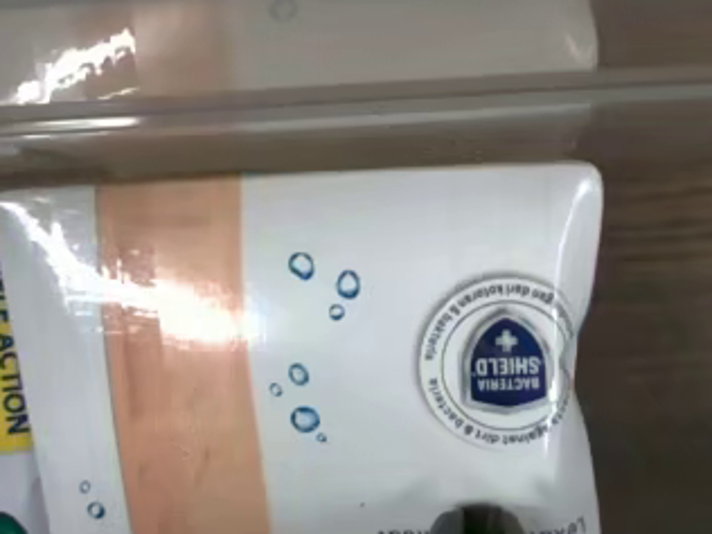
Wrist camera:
Between the surface at x=59, y=255 and the surface at x=668, y=251, the more distant from the lens is the surface at x=668, y=251.
Between the surface at x=472, y=143 and the surface at x=66, y=463, the more distant from the lens is the surface at x=472, y=143.
Between the surface at x=248, y=406 and the surface at x=478, y=152, the more distant from the lens is the surface at x=478, y=152.
The estimated depth of the surface at x=118, y=490 from the camera is 101 mm.
